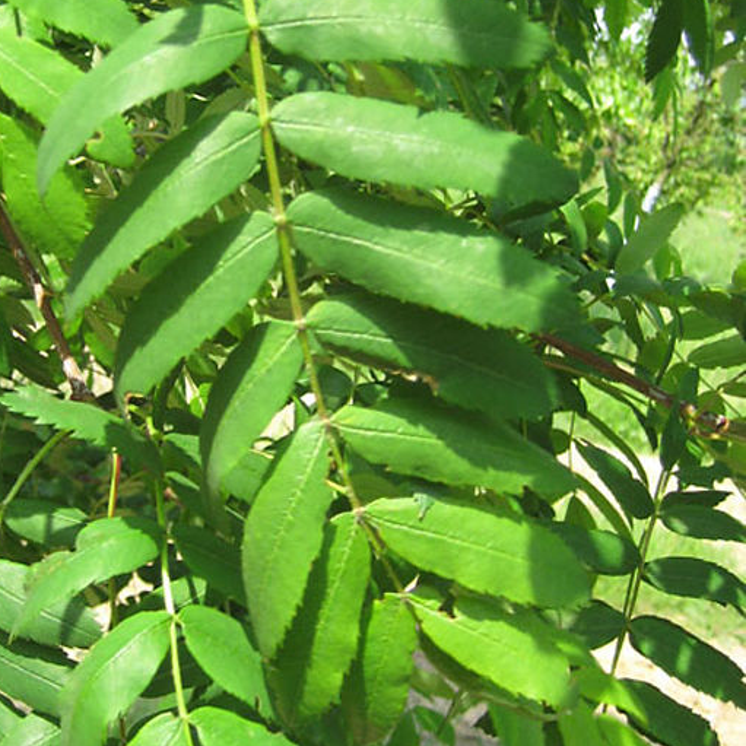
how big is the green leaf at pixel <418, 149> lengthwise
Approx. 5.8 centimetres

